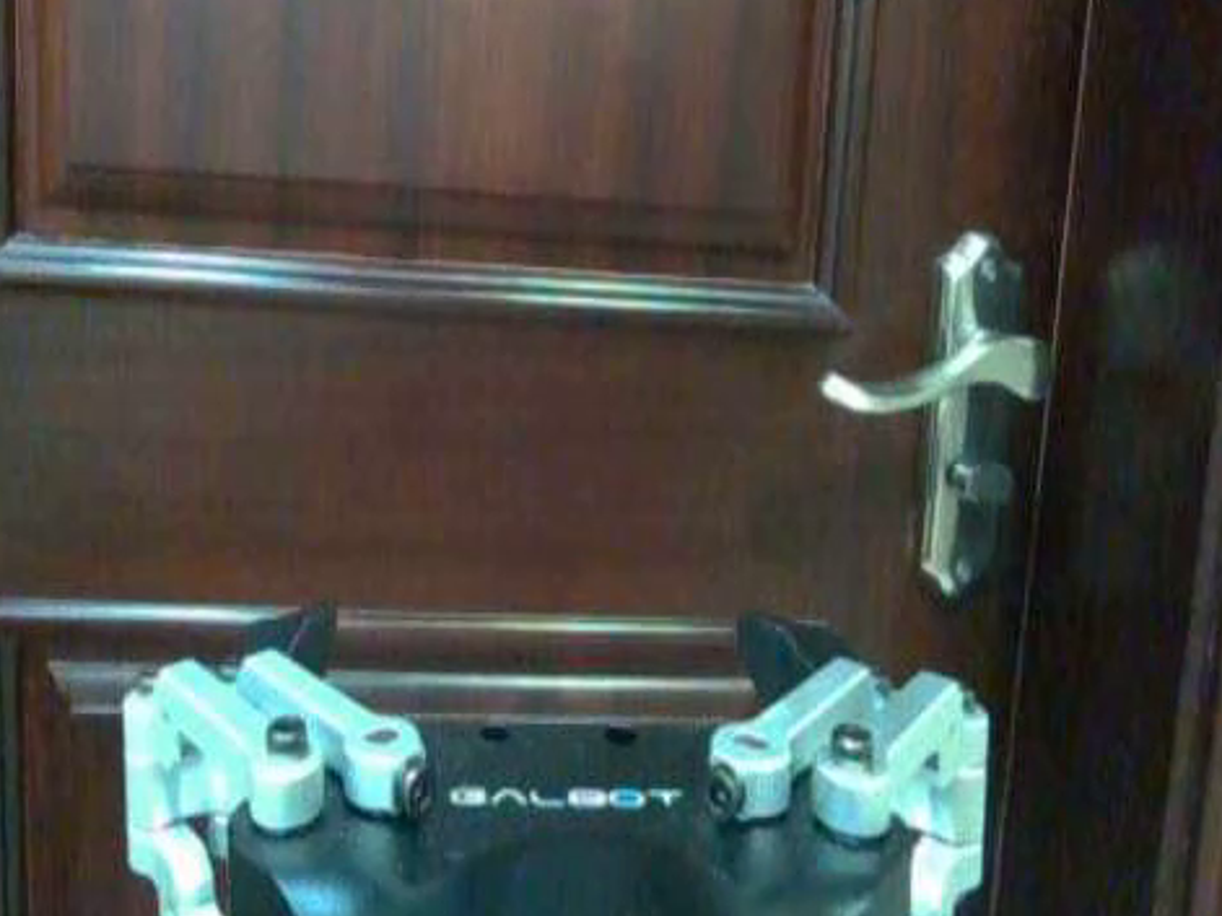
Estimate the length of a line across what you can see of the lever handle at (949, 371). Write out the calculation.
Actual span ~ 11.2 cm
Edges: (820, 383), (1050, 363)
Span in the image = sqrt((1050 - 820)**2 + (383 - 363)**2) = 231 px
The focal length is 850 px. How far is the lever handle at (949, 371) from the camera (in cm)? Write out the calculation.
Distance from the camera = focal length * actual span / span in the image = 850 * 11.2 / 231 = 41.2 cm
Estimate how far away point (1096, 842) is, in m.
0.41
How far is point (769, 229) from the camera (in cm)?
41.5
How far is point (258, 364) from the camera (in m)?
0.39
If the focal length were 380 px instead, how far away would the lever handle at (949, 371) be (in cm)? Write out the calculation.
Distance from the camera = focal length * actual span / span in the image = 380 * 11.2 / 231 = 18.4 cm
